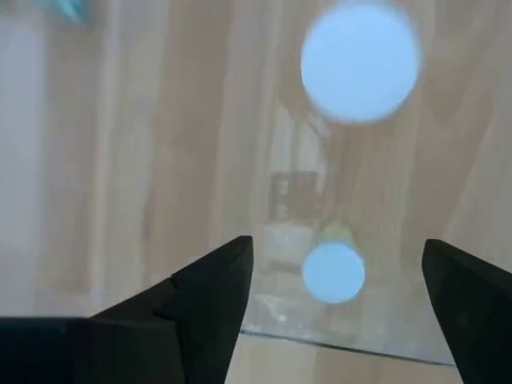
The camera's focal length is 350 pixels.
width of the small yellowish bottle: 26 mm
